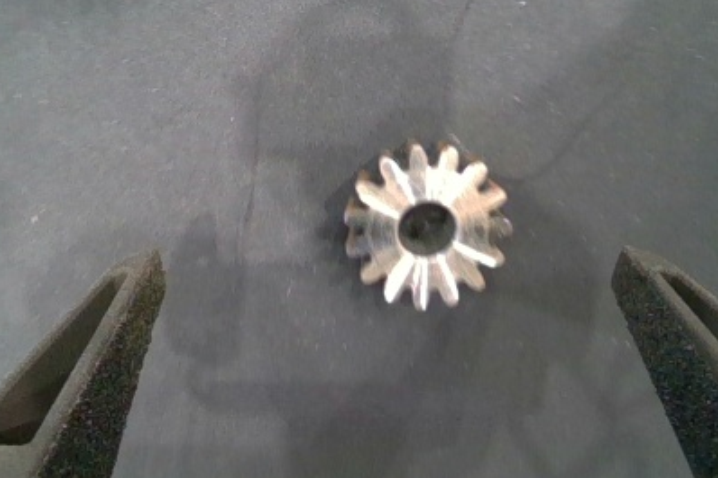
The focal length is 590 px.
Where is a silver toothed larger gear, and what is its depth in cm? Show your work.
Pixel: (424, 219)
Endpoints: (349, 231), (508, 222)
Size in pixels = √((508 − 349)² + (231 − 222)²) = 159 px
Physical size ≈ 4.0 cm
Depth = focal length × physical size / size in pixels = 590 × 4.0 / 159 = 14.8 cm
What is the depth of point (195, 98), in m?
0.167
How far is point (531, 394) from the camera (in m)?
0.189
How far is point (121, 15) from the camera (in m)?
0.161
